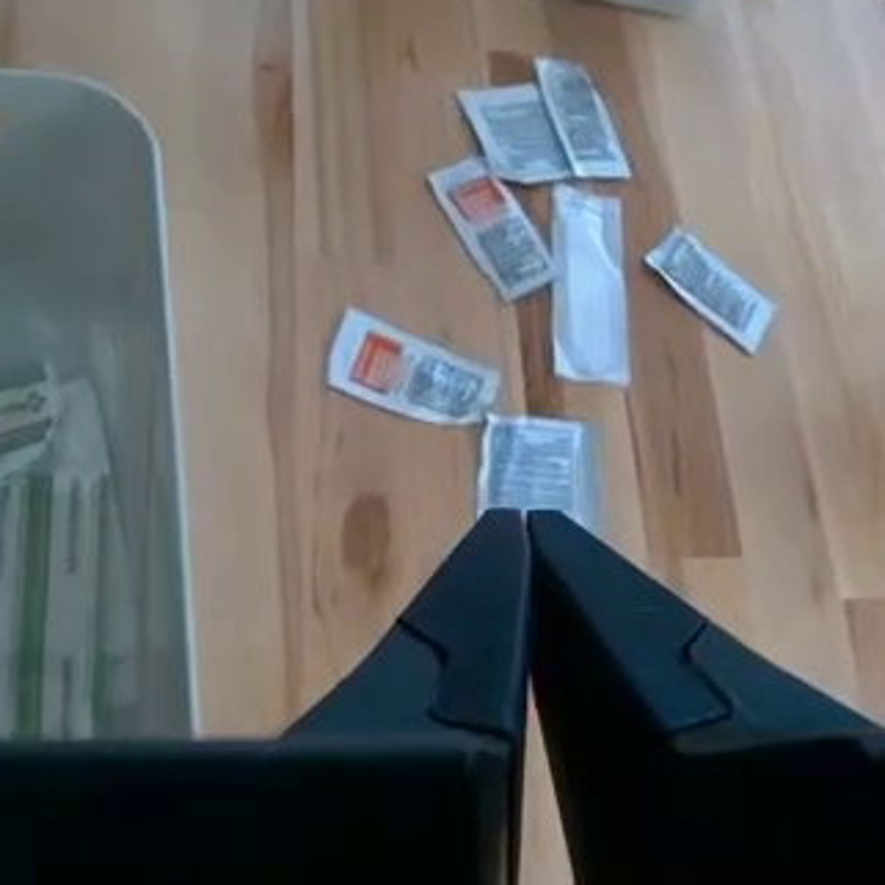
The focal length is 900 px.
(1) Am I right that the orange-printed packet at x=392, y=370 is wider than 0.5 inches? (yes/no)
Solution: yes
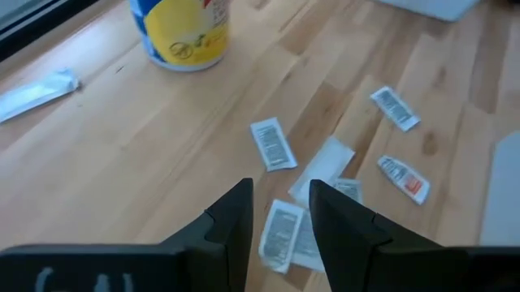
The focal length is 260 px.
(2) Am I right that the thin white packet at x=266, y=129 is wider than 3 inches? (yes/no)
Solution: no
